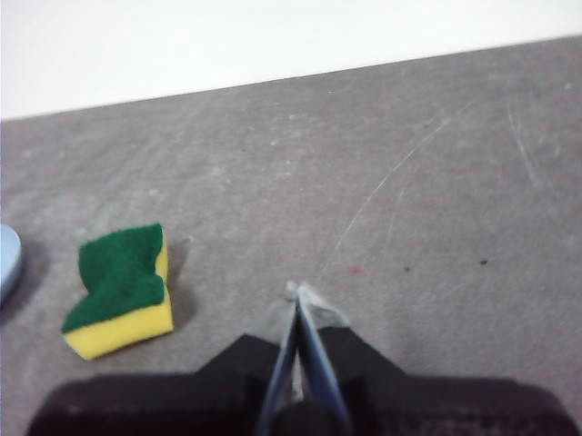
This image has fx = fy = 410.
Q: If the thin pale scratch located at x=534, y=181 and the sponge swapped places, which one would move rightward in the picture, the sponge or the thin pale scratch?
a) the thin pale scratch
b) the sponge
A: b)
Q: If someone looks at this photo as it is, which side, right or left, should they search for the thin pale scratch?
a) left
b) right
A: b)
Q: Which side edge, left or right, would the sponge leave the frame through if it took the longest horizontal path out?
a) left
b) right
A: b)
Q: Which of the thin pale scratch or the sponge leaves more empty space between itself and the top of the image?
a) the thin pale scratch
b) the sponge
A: b)
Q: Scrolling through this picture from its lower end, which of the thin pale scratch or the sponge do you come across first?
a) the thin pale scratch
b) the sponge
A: b)
